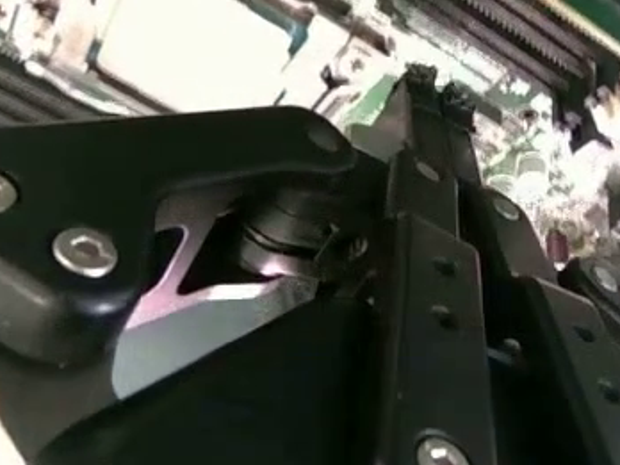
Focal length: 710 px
is the spot at column 421, row 389 closer than 4 centimeters to the camera
Answer in JSON. Answer: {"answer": false}
Tell me how far into the scene the spot at column 86, row 32 sits, measured from the camera. Give it in cm. Answer in JSON. Answer: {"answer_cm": 17.5}
Which is the far one, the spot at column 483, row 362 or the cpu near column 202, row 29? Answer in JSON. Answer: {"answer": "cpu near column 202, row 29"}
Does the spot at column 305, row 253 or the spot at column 173, row 166 sit farther from the camera? Answer in JSON. Answer: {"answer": "spot at column 305, row 253"}
How far from the camera would you say the spot at column 558, row 332 is? Give it in cm. Answer in JSON. Answer: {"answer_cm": 8.8}
Let me know the depth of the spot at column 592, row 366. Give it in cm. Answer in JSON. Answer: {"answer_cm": 8.3}
